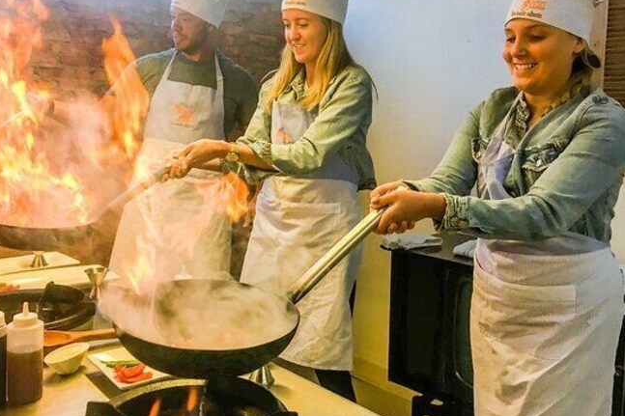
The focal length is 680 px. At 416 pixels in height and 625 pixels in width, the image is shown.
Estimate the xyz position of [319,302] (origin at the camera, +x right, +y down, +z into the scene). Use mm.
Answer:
(26, 368, 2680)

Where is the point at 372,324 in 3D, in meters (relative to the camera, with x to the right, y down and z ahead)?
(0.35, 0.67, 3.99)

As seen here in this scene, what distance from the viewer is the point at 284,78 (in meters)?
2.79

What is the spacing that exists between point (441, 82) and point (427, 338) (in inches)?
52.5

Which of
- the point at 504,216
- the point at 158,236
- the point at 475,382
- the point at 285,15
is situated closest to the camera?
the point at 504,216

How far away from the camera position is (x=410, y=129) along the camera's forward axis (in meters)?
3.74

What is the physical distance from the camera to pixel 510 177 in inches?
73.2

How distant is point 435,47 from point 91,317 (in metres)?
2.43

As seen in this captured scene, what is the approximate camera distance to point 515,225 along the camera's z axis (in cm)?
160

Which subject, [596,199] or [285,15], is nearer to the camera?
[596,199]

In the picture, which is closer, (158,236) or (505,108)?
(505,108)

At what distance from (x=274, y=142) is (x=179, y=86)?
76 centimetres

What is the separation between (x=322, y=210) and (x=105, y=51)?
1845 millimetres

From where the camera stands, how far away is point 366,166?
2.76 m

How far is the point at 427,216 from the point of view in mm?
1650

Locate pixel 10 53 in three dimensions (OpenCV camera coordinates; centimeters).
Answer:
(-157, -80, 349)

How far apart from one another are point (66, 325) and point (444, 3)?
8.53 ft

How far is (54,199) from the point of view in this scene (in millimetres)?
2492

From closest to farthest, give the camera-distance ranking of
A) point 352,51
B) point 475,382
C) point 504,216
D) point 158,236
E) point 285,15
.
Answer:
point 504,216 < point 475,382 < point 285,15 < point 158,236 < point 352,51

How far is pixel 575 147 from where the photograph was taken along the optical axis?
5.55ft

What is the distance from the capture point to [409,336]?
312cm

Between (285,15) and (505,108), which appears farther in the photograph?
(285,15)

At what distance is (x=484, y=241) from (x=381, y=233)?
20.0 inches
